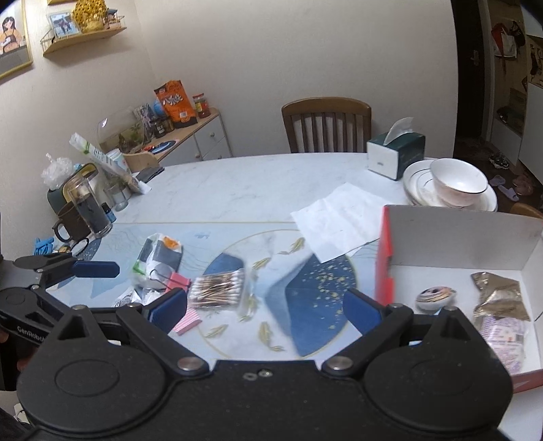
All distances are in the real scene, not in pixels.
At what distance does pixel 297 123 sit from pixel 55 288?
125.9 centimetres

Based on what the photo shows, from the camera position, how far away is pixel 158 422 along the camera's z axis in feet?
0.12

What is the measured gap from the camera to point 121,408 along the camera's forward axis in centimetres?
3.6

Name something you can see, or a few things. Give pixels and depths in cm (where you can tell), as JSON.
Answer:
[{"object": "cotton swab pack", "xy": [217, 287], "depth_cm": 35.8}, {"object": "table", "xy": [217, 190], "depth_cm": 62.7}, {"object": "red box", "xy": [385, 258], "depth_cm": 24.4}, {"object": "pink card", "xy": [186, 322]}]

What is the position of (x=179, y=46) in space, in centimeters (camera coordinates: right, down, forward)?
(-47.9, -102.0, 105.8)

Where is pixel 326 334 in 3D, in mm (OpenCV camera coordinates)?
(76, 128, 291)

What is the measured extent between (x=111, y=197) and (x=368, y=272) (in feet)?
2.30

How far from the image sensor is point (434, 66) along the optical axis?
2.662 feet

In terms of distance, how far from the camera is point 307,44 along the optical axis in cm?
94.3

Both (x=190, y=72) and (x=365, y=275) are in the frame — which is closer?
(x=365, y=275)

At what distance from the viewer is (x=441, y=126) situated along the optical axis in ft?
3.28

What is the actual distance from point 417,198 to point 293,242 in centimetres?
23.4

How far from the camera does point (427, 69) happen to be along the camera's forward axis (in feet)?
2.75

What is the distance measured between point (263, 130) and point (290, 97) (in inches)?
9.75

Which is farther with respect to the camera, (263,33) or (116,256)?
(263,33)

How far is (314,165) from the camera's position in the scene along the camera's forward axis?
626 mm

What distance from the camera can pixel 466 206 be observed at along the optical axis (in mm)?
332
